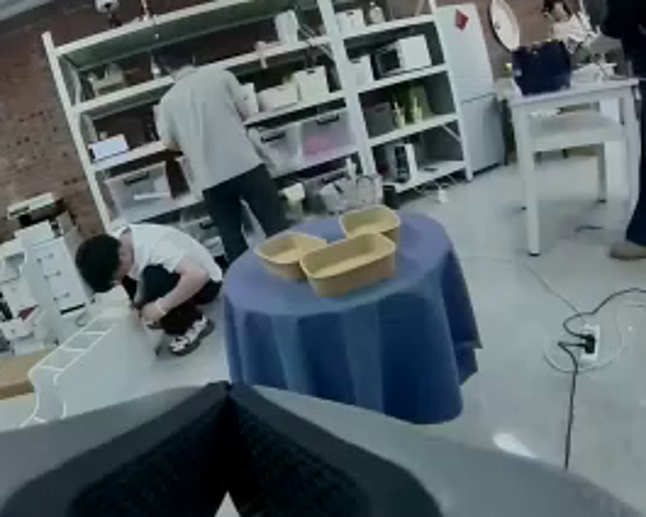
Say whether the spot at (145, 257) is located less than 0.8 m from the camera that shot this. (yes/no)
=> No.
Find out if the spot at (93, 298) is farther than 3 m from the camera
(yes/no)
=> No.
What is the depth value of the spot at (476, 262)? Use a full sentence.
=> The distance from the camera to the spot at (476, 262) is 1.95 m.
Where along the depth axis is the spot at (291, 59), counting from the camera? Use a full sentence.
=> The range from the camera to the spot at (291, 59) is 2.68 m.
Tell me how much more distant the spot at (262, 208) is than the spot at (240, 267). Use a full sentence.
=> The range offset of the spot at (262, 208) beyond the spot at (240, 267) is 1.09 m.
What depth would a depth sensor at the camera report for the spot at (459, 349)? Use a full sentence.
=> The camera sees the spot at (459, 349) at a depth of 0.79 m.
Estimate, in the real 3D scene, the distance from the spot at (262, 208) to the spot at (291, 59). Use a full sentence.
=> The spot at (262, 208) and the spot at (291, 59) are 1.50 m apart.
